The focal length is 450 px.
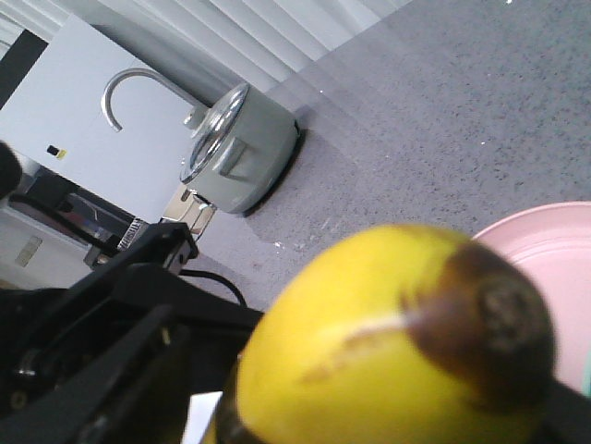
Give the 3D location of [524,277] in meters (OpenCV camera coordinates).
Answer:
(0.035, 0.010, 0.069)

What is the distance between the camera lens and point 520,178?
0.38 metres

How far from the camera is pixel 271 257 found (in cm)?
70.0

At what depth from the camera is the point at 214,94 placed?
162.3cm

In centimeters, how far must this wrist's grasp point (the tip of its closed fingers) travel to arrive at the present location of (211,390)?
8.2

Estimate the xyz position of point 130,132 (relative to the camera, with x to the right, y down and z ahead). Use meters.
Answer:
(-0.615, -0.298, 1.736)

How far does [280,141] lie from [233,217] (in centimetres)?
21.3

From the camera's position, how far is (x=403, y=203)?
0.50 meters

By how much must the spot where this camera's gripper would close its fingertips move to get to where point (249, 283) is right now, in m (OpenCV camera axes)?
(-0.070, 0.081, 0.598)

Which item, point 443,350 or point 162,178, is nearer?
point 443,350

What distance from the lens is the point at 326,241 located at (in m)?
0.59

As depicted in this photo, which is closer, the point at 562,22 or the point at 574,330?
the point at 574,330

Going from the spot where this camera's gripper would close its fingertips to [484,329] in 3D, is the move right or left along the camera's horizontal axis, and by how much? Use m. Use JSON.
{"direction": "right", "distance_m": 0.022}

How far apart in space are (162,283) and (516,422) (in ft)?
0.45

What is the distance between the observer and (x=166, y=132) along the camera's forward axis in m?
1.77

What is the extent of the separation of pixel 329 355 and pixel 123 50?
181.1 cm

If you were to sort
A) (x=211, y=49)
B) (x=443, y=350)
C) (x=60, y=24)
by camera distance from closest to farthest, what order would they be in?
(x=443, y=350) < (x=211, y=49) < (x=60, y=24)

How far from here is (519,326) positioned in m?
0.06

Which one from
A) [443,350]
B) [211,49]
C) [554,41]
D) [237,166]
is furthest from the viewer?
[211,49]

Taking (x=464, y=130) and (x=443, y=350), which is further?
(x=464, y=130)

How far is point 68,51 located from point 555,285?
1733 millimetres

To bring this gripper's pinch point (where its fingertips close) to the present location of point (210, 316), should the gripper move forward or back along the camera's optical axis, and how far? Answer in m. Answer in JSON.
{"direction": "forward", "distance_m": 0.053}

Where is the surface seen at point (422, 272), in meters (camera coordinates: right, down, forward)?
(0.018, 0.009, 0.064)

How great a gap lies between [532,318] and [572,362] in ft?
0.82

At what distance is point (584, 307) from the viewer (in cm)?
27.7

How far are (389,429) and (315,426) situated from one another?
1.0 centimetres

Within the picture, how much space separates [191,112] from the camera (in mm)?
981
